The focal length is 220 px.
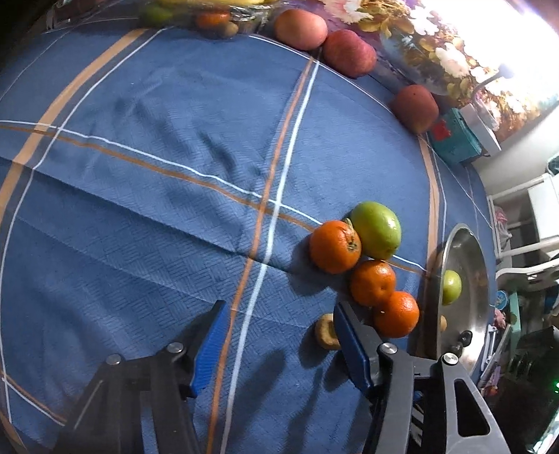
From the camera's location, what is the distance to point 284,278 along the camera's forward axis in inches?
5.60

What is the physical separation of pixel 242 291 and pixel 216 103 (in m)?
0.15

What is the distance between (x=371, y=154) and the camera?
0.21 metres

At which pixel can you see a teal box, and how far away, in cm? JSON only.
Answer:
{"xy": [453, 140], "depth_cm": 27.3}

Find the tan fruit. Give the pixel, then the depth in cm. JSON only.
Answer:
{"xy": [325, 331], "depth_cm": 12.9}

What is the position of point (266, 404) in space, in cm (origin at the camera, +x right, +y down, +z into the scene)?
(-0.9, 11.8, 11.2)

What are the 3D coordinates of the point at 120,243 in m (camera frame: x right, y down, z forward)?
(-0.095, 0.008, 0.107)

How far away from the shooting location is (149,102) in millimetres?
134

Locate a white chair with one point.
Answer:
[536,216]

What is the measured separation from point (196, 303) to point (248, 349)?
43mm

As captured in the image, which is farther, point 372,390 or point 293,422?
point 293,422

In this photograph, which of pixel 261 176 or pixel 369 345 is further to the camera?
pixel 261 176

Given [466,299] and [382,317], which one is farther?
[466,299]

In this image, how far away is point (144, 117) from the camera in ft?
0.43

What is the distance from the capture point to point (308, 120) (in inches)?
7.45

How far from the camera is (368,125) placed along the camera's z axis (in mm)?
226

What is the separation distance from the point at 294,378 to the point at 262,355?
0.100ft

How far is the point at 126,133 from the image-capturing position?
122 millimetres

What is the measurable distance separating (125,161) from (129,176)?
0.044ft

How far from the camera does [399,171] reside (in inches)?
8.85
